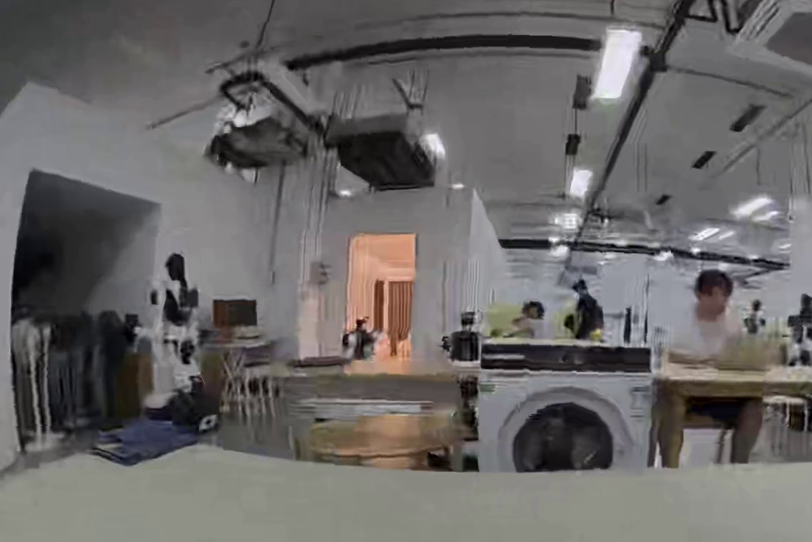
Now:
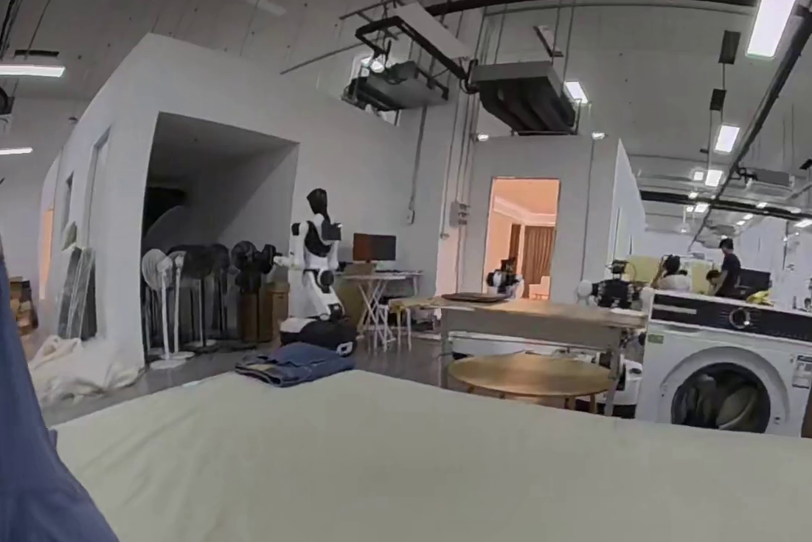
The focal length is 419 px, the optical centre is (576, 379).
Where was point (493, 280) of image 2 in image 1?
[349, 341]
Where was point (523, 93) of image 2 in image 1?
[377, 148]
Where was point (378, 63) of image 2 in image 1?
[240, 118]
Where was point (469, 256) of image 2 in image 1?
[330, 316]
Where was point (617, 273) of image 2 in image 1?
[467, 324]
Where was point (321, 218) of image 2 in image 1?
[178, 285]
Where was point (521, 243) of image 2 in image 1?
[385, 299]
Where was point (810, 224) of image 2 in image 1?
[669, 257]
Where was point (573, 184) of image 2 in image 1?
[430, 237]
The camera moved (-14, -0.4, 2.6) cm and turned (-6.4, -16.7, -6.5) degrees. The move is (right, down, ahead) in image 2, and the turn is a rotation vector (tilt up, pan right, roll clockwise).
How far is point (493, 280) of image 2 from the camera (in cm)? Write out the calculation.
Same point in image 1: (349, 341)
Lens distortion: too large to triangulate
Depth by eye: about 349.0 cm
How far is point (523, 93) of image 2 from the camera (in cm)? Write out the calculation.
Same point in image 1: (377, 148)
Lens distortion: too large to triangulate
Depth by eye: about 459.0 cm
